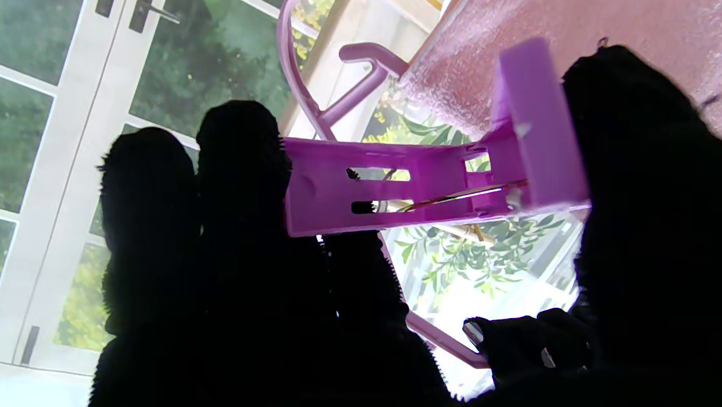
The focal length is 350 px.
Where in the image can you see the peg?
(431, 185)

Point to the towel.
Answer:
(572,30)

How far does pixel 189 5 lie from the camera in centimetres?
44.0

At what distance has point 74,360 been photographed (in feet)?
1.68

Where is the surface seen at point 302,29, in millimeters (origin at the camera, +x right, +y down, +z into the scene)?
(-87, -257, 511)

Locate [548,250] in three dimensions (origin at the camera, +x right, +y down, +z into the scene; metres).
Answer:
(0.439, 0.109, 0.871)

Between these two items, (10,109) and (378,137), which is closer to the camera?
(10,109)

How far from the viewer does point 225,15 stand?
46.1 centimetres

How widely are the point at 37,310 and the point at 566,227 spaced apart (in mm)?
1032

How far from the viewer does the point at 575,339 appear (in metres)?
0.27

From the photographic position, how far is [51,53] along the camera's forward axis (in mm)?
397

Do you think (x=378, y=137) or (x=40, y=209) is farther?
(x=378, y=137)

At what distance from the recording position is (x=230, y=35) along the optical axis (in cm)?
47.0

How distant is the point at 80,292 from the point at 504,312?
90.1 cm

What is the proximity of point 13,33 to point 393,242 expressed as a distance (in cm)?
66.0

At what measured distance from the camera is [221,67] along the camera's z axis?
47.5cm

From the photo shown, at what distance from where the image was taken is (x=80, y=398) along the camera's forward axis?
0.53 metres

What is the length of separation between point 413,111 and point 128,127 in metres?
0.46

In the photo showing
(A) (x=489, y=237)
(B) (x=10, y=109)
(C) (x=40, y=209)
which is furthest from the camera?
(A) (x=489, y=237)
